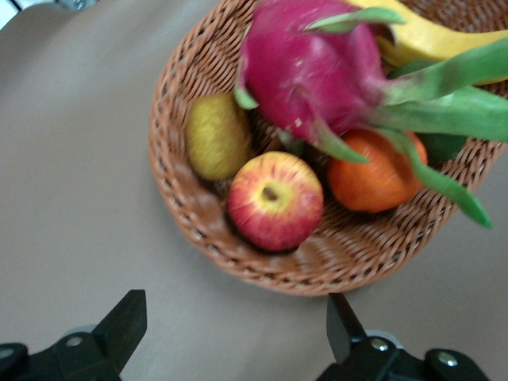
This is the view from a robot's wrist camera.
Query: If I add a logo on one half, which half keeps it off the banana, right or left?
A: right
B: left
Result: B
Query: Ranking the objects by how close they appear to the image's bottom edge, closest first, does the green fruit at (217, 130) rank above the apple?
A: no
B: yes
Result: A
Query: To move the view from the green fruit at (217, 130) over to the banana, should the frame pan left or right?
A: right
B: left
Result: A
